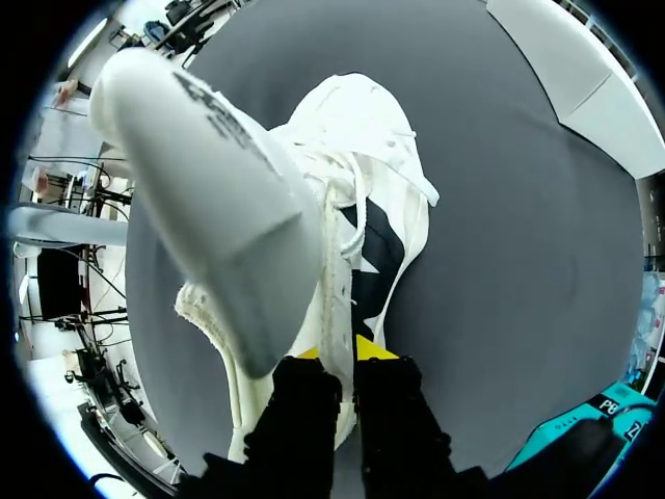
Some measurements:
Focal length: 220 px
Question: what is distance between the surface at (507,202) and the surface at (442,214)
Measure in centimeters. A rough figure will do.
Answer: about 7 centimeters

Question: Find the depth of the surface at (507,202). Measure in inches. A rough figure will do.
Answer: about 6 inches

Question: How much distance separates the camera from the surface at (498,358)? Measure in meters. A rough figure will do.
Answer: about 0.15 meters

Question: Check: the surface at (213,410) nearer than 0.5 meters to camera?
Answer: yep

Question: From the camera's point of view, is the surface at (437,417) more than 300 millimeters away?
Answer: nope

